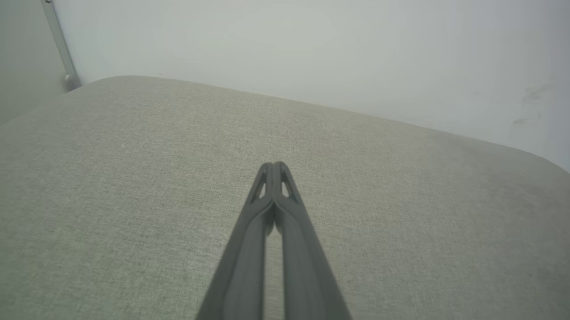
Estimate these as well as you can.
1. In this picture, how far from the camera is the surface at (480, 75) in m? Round it.
Roughly 0.60 metres
2. Which is nearer to the camera, would you say: the surface at (254, 114) or the surface at (222, 58)?
The surface at (254, 114)
3. Depth-wise, the surface at (288, 109) or the surface at (416, 199): which comes first?
The surface at (416, 199)
4. what is distance of the surface at (183, 66) to the camera
Use m. Round it.
Roughly 0.63 metres
5. Based on this photo, what's the distance between the surface at (416, 199) and the surface at (254, 114) in m? Round it.
Roughly 0.27 metres
6. The surface at (492, 37) is how far from the camera in m? Round it.
Roughly 0.54 metres
